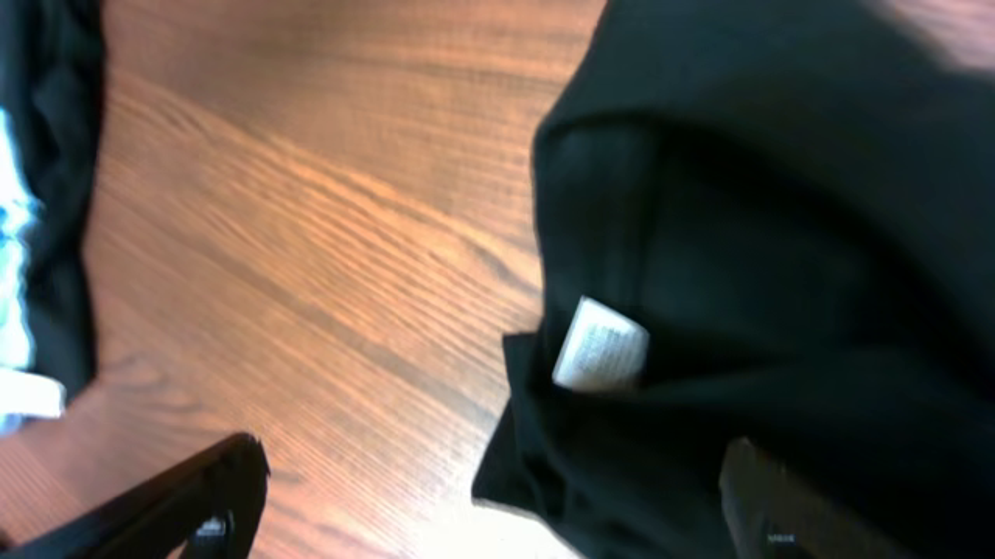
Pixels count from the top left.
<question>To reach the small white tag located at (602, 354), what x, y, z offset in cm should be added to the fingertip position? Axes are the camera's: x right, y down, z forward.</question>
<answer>(4.3, -0.5, 10.1)</answer>
